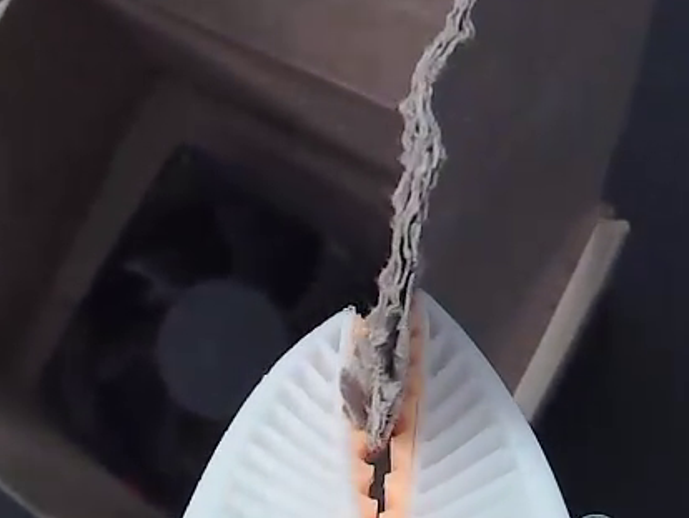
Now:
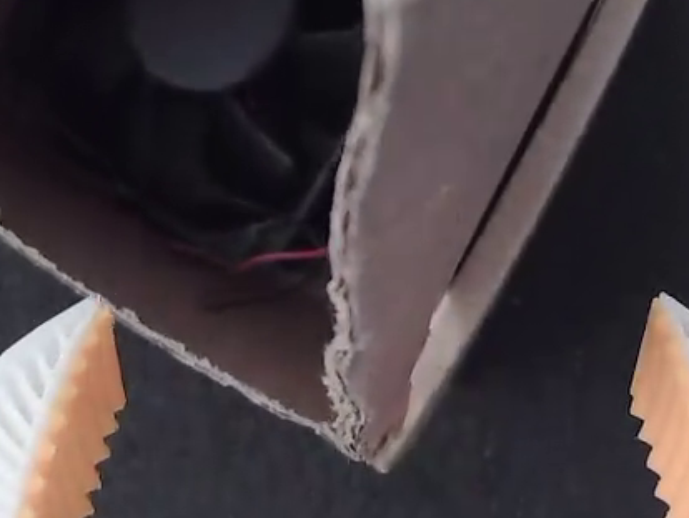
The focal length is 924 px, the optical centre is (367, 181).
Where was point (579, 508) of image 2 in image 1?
out of view
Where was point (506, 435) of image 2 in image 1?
out of view
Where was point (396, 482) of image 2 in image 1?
out of view
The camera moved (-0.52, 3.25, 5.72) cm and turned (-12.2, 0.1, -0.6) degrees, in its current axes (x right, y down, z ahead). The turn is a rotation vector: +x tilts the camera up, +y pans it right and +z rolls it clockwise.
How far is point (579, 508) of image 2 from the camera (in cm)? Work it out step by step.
Match in image 1: out of view, so can't triangulate
Depth by eye ≈ 20.7 cm
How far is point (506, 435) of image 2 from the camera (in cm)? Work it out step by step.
Match in image 1: out of view, so can't triangulate
Depth by eye ≈ 21.2 cm
